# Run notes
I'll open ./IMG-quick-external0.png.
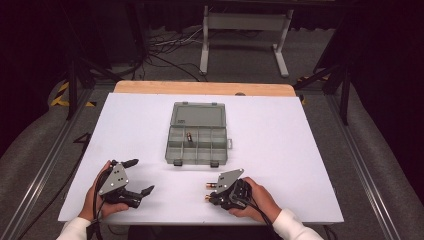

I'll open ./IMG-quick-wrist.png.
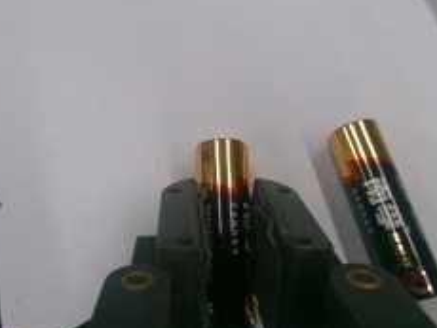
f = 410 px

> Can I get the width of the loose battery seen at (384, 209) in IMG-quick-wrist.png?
1.4 centimetres
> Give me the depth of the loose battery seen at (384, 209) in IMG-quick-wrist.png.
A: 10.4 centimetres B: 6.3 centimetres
A: 10.4 centimetres
